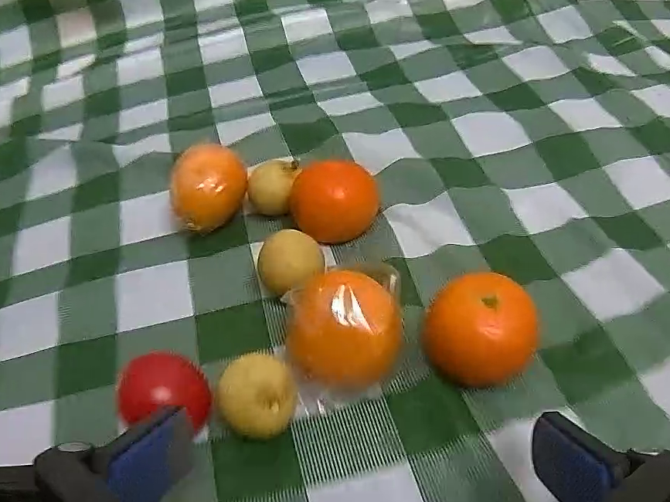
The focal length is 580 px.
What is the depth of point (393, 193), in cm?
26.3
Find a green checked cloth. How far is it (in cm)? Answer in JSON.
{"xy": [575, 4], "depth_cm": 39.7}
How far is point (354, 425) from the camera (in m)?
0.182
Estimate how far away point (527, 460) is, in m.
0.167
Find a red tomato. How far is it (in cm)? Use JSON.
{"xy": [154, 381], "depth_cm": 17.4}
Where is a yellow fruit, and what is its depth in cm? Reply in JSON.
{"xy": [257, 395], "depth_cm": 17.3}
